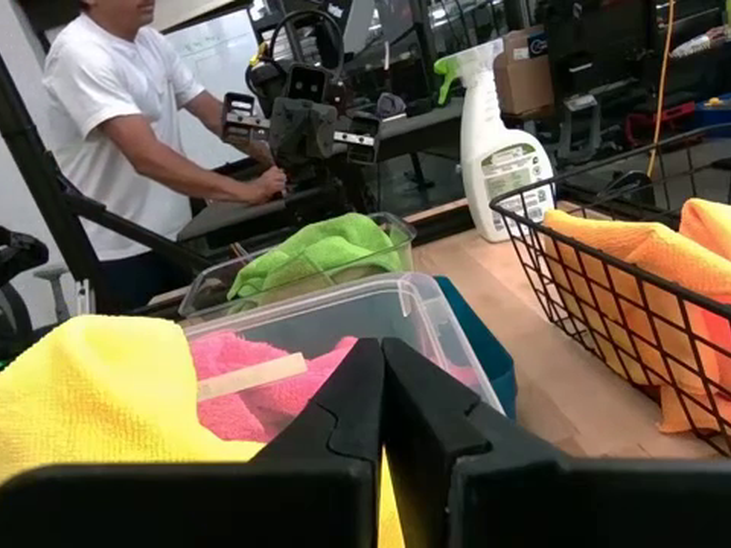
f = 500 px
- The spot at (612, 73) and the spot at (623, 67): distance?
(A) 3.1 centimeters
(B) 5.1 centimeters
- B
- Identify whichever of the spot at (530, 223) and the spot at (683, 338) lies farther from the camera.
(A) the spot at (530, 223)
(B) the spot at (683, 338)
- A
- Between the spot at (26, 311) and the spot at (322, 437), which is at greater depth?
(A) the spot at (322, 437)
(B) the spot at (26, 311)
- B
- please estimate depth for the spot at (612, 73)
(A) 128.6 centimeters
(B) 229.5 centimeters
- B
